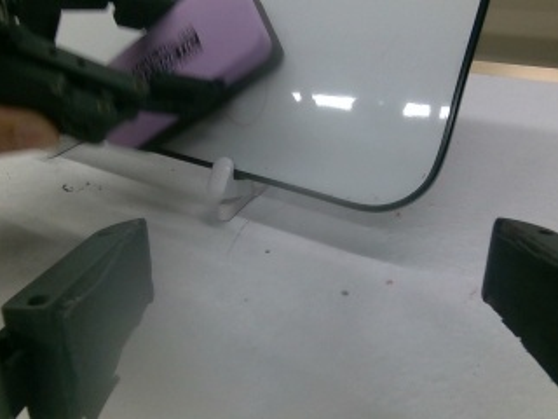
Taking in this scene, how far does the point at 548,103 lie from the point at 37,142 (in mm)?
348

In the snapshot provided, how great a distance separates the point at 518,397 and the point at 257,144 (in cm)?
15.7

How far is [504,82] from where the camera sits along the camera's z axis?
1.081 feet

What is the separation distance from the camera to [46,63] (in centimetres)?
13.9

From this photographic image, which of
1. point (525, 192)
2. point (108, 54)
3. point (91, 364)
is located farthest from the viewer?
point (108, 54)

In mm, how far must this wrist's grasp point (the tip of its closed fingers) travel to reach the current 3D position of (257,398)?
72

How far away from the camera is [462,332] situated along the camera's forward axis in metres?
0.154

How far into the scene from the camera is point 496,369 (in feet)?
0.465

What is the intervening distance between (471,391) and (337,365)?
49 millimetres

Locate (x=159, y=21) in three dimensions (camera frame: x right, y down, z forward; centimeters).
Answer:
(-6.8, -10.6, 21.4)

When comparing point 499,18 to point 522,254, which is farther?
point 499,18

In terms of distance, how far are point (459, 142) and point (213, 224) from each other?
18.0cm

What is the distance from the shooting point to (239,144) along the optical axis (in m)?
0.208

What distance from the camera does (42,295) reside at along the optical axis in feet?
0.204

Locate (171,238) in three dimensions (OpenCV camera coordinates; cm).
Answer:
(-5.9, 1.6, 21.0)

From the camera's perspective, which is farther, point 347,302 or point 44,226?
point 44,226

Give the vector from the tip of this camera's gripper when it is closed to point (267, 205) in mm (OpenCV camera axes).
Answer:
(-17, -9, 114)

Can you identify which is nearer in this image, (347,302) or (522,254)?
(522,254)

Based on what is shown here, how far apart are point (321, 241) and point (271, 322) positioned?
0.178ft

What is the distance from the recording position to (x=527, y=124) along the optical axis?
275 mm

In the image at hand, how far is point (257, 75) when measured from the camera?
0.204 metres

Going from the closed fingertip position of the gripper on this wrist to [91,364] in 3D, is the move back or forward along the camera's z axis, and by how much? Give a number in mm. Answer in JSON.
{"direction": "back", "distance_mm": 45}

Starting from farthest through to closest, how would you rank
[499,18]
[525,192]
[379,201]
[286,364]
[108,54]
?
[499,18] > [108,54] > [525,192] > [379,201] > [286,364]

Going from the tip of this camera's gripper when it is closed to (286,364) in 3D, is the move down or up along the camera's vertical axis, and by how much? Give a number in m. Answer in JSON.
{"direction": "down", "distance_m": 0.055}

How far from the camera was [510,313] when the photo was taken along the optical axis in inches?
3.44

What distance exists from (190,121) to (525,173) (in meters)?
0.206

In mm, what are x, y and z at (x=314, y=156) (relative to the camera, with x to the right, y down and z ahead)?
(18, -27, 189)
